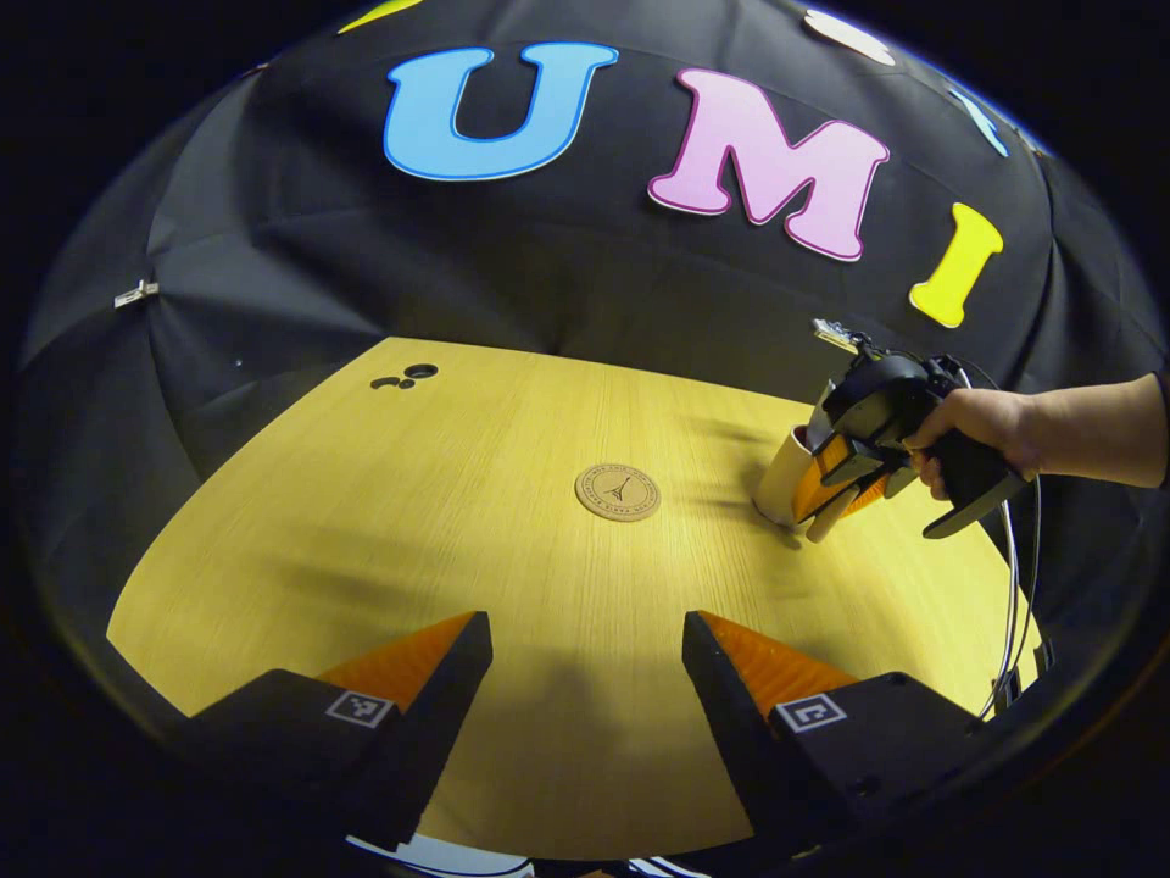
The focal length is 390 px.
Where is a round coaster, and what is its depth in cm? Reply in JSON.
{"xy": [618, 492], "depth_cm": 39.7}
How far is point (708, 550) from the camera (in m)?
0.346
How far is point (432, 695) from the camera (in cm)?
8.1
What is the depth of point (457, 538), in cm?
31.4
